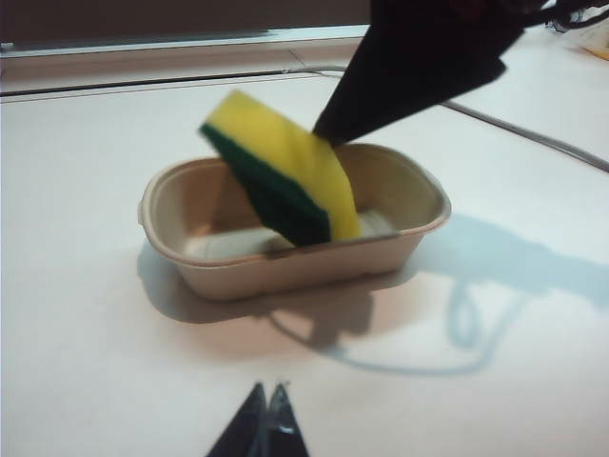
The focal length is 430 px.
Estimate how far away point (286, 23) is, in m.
0.65
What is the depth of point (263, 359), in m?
0.23
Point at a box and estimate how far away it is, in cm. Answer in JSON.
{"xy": [286, 271], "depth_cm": 24.5}
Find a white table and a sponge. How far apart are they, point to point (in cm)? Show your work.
White table: pixel (87, 362), depth ≈ 22.8 cm
Sponge: pixel (286, 167), depth ≈ 20.5 cm
Gap in the image plane ≈ 14.5 cm
Depth gap = 22.8 − 20.5 = 2.3 cm
Distance = √(gap in the image plane² + depth gap²) = √(14.5² + 2.3²) = 14.7 cm
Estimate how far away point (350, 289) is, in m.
0.28
